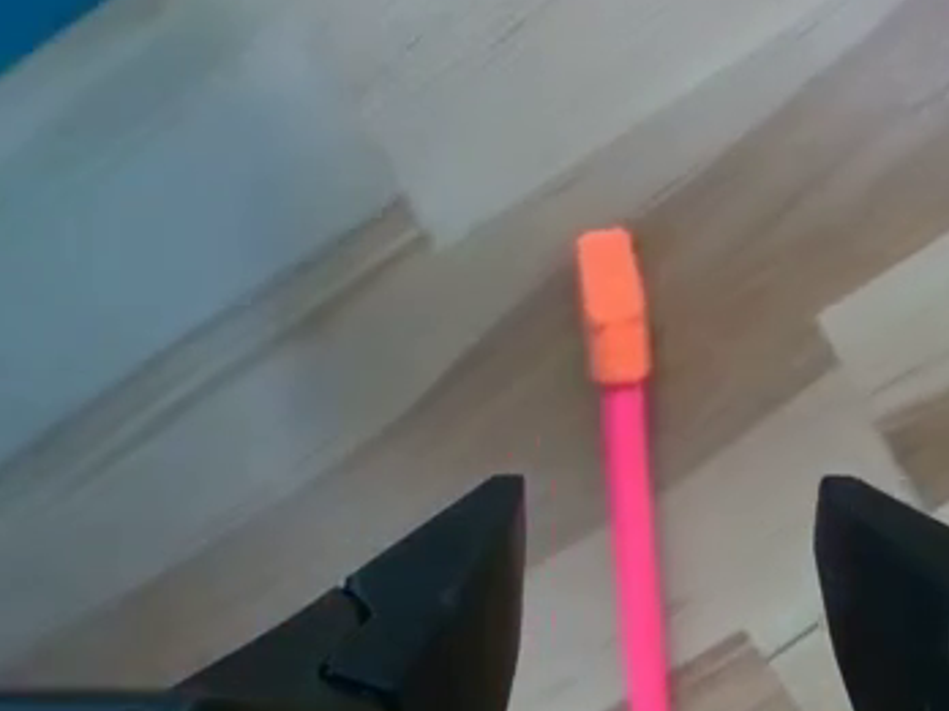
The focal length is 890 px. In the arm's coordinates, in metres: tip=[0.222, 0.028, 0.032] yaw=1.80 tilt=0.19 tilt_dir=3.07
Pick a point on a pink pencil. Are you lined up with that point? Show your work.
Pink pencil: pixel (628, 551)
Where the gripper would land: (652, 440)
Offset right in the image ≈ -0.004 m
Offset up in the image ≈ -0.020 m
Image right, in the arm's axes = (cos(yaw), sin(yaw)) = (cos(1.80), sin(1.80)) = (-0.227, 0.974)
Image up, in the arm's axes = (-sin(yaw), cos(yaw)) = (-0.974, -0.227)
Move = offset right × image right + offset up × image up = -0.004 × (-0.227, 0.974) + (-0.020) × (-0.974, -0.227) = (0.020, 0.001) m
Target = tip + move = (0.222, 0.028) + (0.020, 0.001) = (0.242, 0.029) m
Distance to move = √(0.020² + 0.001²) = 0.02002 m
Lined up (within 0.02 m)? 0.02002 ≥ 0.02, so no
